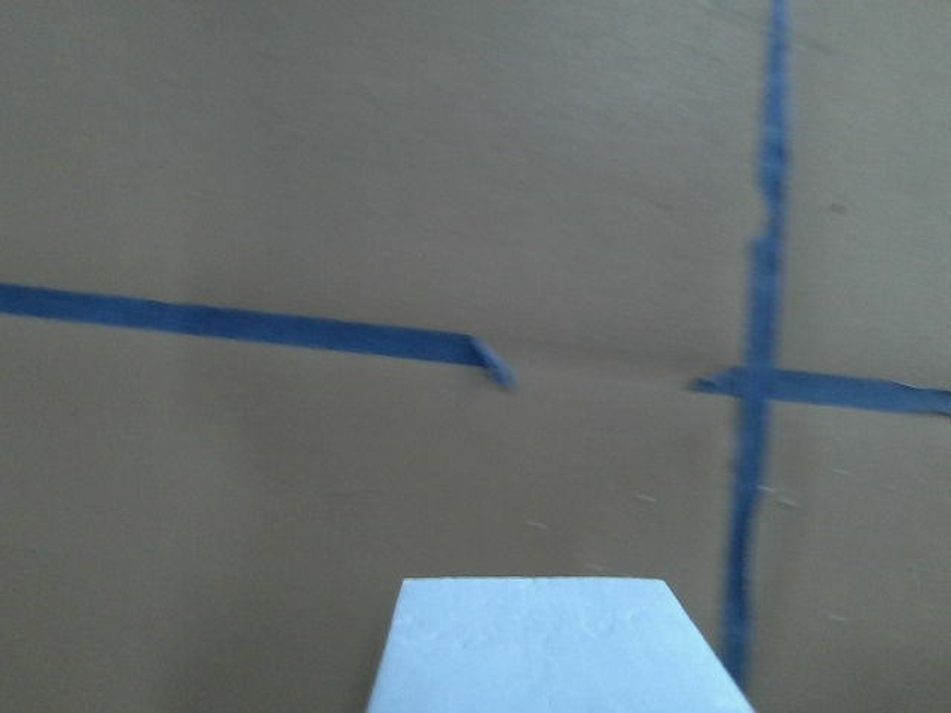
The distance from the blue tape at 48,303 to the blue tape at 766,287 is 9 in.
